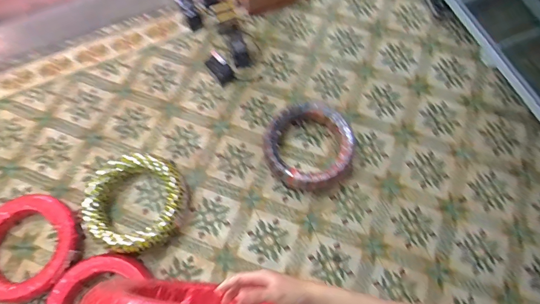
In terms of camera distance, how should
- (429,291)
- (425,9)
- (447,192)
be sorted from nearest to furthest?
1. (429,291)
2. (447,192)
3. (425,9)

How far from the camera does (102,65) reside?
1829 millimetres

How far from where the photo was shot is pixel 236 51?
176.4cm

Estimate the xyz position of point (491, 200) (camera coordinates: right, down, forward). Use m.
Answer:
(0.943, 0.205, 1.473)

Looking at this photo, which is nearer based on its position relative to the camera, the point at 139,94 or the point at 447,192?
the point at 447,192

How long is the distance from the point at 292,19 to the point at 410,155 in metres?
0.98

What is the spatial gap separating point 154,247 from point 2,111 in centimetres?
112.8

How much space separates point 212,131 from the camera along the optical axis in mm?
1652

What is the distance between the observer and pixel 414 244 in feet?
4.66

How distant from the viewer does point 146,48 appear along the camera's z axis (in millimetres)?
1910

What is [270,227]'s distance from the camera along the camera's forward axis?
150.5 cm

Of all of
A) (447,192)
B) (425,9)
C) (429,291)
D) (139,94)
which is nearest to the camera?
(429,291)

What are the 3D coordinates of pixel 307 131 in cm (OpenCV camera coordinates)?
(17.9, -9.7, 165.8)

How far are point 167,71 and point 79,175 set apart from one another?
674mm

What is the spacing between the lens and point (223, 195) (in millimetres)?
1565

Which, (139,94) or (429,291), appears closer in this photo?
(429,291)

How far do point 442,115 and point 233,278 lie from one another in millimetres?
1425

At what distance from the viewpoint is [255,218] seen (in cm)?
152.0

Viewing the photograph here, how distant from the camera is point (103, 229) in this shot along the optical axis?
1.40 m

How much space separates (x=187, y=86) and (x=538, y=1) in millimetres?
1767

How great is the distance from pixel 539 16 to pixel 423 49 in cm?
66.7

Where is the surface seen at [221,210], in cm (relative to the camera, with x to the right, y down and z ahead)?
(-21.4, 26.0, 153.6)

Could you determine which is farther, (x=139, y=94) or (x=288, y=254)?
(x=139, y=94)
